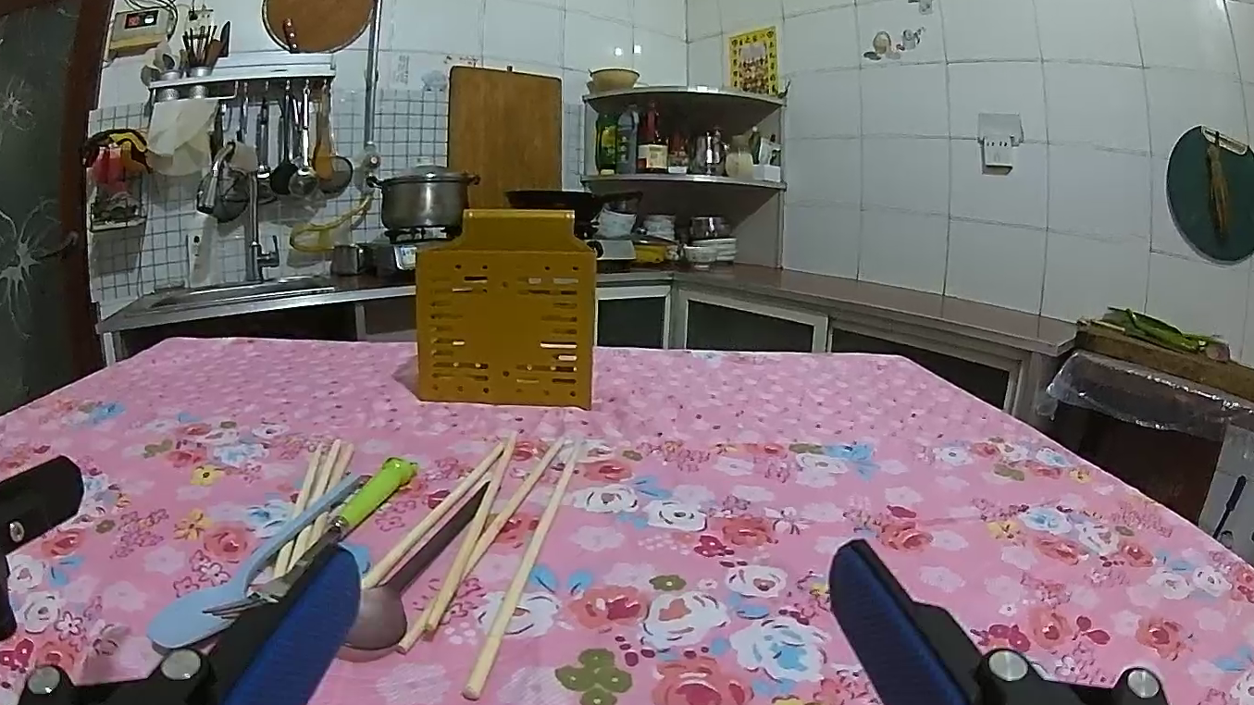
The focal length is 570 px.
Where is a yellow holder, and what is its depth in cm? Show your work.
Position in the image: (504, 299)
Edges: (417, 303), (594, 310)
Size in the image = sqrt((594 - 417)^2 + (310 - 303)^2) = 177 px
Real size: about 14.9 cm
Distance = focal length * real size / size in the image = 570 * 14.9 / 177 = 48.0 cm
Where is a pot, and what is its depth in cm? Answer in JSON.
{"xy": [422, 198], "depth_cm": 138.0}
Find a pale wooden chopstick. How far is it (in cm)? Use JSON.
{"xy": [540, 532], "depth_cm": 27.7}
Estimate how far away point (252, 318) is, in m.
1.114
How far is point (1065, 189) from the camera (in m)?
1.075
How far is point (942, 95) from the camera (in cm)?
132.8
